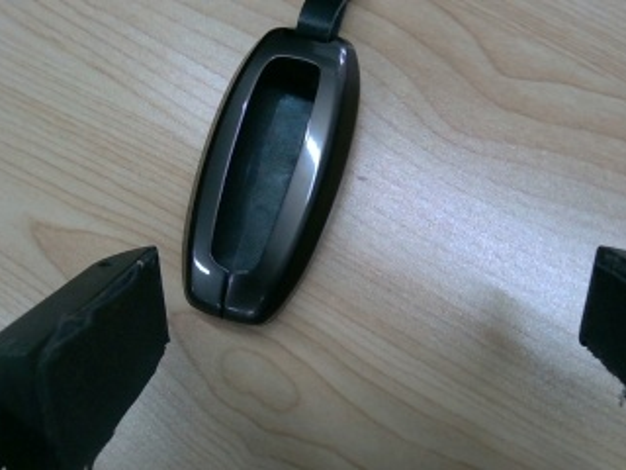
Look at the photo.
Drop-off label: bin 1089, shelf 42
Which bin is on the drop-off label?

Bin 1089

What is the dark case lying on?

A light wood-grain surface

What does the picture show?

A dark, glossy, elongated case with a hollow middle and a strap lies on a light wood-grain surface, with black gripper fingers at the left and right edges.

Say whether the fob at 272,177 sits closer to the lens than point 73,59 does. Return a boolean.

True

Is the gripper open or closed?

Open

